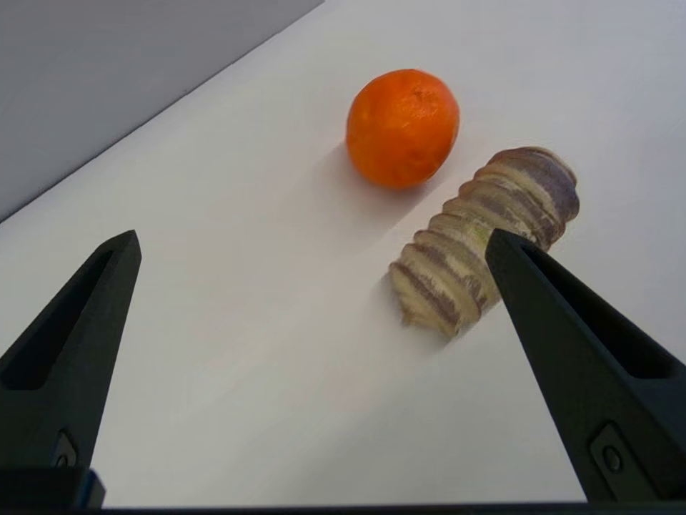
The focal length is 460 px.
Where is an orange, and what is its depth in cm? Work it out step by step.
Pixel: (403, 115)
Opposite edges: (382, 185), (420, 71)
Apparent size = √((420 - 382)² + (185 - 71)²) = 120 px
Actual size ≈ 7.6 cm
Distance = focal length × actual size / apparent size = 460 × 7.6 / 120 = 29.1 cm
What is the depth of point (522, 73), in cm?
37.9
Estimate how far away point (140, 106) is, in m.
0.36
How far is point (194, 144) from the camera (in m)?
0.37
